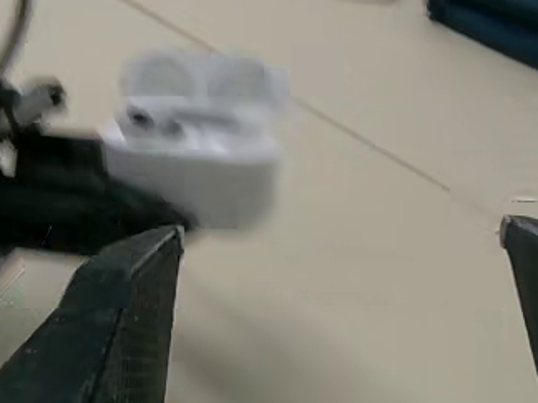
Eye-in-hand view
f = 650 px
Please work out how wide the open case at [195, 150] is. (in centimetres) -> 5.5cm.
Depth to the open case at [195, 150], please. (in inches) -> 7.3in.
